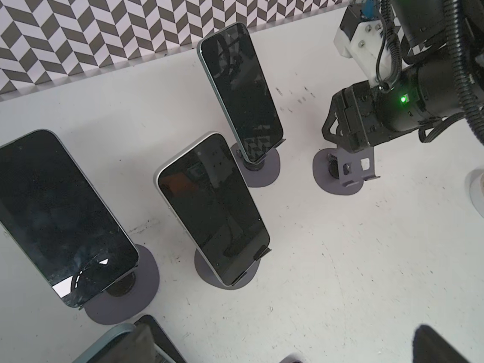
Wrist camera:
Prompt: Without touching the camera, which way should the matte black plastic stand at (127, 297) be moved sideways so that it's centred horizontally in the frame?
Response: right

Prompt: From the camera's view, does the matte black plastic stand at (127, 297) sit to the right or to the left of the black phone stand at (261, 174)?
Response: left

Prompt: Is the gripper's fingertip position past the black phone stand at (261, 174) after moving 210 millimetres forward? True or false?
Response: False

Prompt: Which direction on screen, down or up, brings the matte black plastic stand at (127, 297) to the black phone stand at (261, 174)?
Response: up

